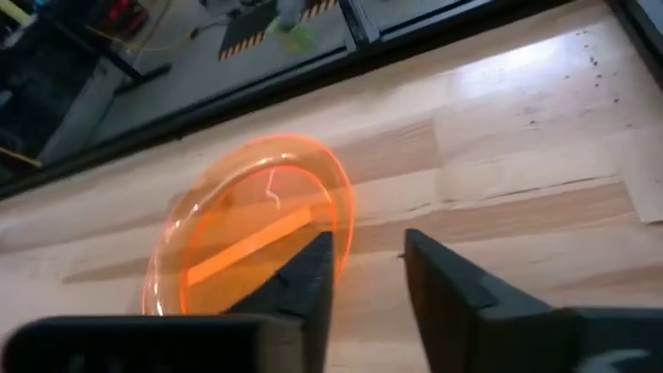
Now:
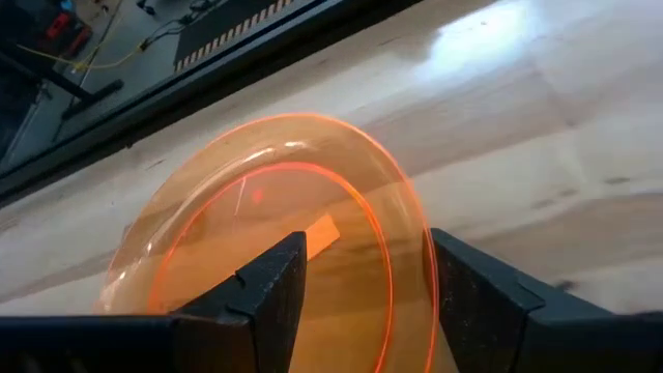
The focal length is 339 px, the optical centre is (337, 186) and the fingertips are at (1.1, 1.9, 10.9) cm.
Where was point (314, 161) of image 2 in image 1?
[302, 167]
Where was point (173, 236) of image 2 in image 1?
[211, 204]
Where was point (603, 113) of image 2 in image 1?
[456, 161]
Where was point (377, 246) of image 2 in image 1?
[331, 223]
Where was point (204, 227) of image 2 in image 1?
[232, 201]
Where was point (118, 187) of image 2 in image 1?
[169, 169]
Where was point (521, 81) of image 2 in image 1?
[423, 134]
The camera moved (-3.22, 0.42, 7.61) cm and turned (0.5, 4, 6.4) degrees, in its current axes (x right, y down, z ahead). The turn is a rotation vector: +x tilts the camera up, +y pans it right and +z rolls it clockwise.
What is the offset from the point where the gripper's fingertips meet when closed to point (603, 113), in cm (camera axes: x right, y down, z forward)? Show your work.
Match in image 1: (456, 161)
Lens distortion: small
Without the rotation = (456, 161) rotated by (-0.5, -4, -6.4) degrees = (427, 153)
Disparity in x = 427 - 603 = -176 px
Pixels from centre = 427 - 337 = 90 px
Depth = (focal length * move right - pixels from centre * move ahead) / disparity = (339 * (-3.22) - 90 * 7.61) / (-176) = (-1091.58 - 684.9) / (-176) = -1776.48 / (-176) = 10.1 cm
Right of the camera = (x - centre x) * depth / focal length = (603 - 337) * 10.1 / 339 = 7.9 cm
Down from the camera = (y - centre y) * depth / focal length = (113 - 186) * 10.1 / 339 = -2.2 cm
Offset = (right, down, depth) - fingertips = (7.9, -2.2, 10.1) - (1.1, 1.9, 10.9) = (6.8, -4.1, -0.8) cm
Between the fingers? no
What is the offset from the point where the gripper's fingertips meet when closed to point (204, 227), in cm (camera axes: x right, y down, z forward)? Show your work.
Match in image 1: (232, 201)
Lens distortion: small
Without the rotation = (232, 201) rotated by (-0.5, -4, -6.4) degrees = (208, 218)
Disparity in y = 218 - 227 = -9 px, too small to triangulate
Estimated depth ≈ 16.3 cm
Right of the camera = (x - centre x) * depth / focal length = (204 - 337) * 16.3 / 339 = -6.4 cm
Down from the camera = (y - centre y) * depth / focal length = (227 - 186) * 16.3 / 339 = 2.0 cm
Offset = (right, down, depth) - fingertips = (-6.4, 2.0, 16.3) - (1.1, 1.9, 10.9) = (-7.5, 0.1, 5.4) cm
Between the fingers? no
